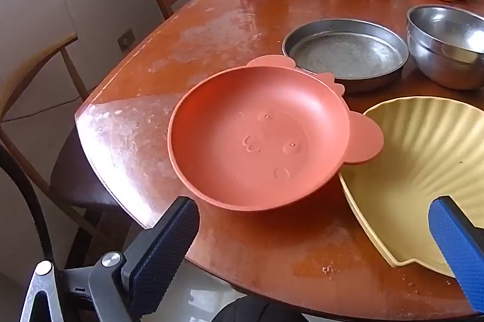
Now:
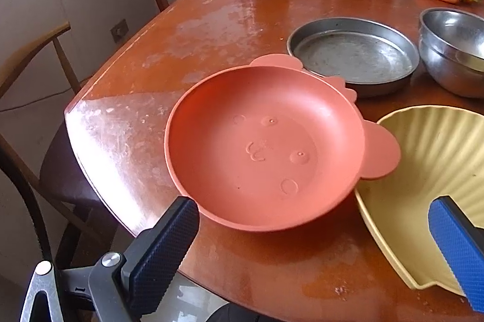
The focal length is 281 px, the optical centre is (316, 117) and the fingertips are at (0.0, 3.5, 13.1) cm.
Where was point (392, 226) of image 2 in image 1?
[376, 209]
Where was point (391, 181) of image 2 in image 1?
[377, 168]
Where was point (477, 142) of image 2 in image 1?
[464, 130]
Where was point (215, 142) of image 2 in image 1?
[214, 136]
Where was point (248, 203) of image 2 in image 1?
[243, 188]
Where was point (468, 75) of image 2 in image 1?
[455, 66]
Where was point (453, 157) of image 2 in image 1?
[440, 145]
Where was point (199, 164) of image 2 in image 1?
[200, 156]
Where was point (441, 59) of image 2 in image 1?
[428, 53]
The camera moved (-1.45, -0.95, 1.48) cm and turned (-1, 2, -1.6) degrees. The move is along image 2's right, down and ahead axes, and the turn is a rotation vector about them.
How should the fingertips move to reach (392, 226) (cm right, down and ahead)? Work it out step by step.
Match in image 1: (376, 209)
Lens distortion: too large to triangulate
Estimated depth ≈ 15.8 cm
Right of the camera ≈ 4.7 cm
Down from the camera ≈ 6.6 cm
Offset = (right, down, depth) − fingertips = (4.7, 6.6, 15.8) − (0.0, 3.5, 13.1) = (4.7, 3.1, 2.7) cm
Between the fingers? no
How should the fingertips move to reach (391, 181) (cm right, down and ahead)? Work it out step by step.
Match in image 1: (377, 168)
Lens distortion: small
Corrected for the turn = (377, 168) rotated by (1, -2, 1.6) degrees = (365, 164)
Disparity in x = 365 − 391 = -26 px
Pixels from centre = 365 − 316 = 49 px
Depth = (focal length × move right − pixels from centre × move ahead) / disparity = (281 × (-1.45) − 49 × 1.48) / (-26) = (-407.45 − 72.52) / (-26) = -479.97 / (-26) = 18.5 cm
Right of the camera ≈ 5.2 cm
Down from the camera ≈ 4.4 cm
Offset = (right, down, depth) − fingertips = (5.2, 4.4, 18.5) − (0.0, 3.5, 13.1) = (5.2, 0.9, 5.4) cm
Between the fingers? no
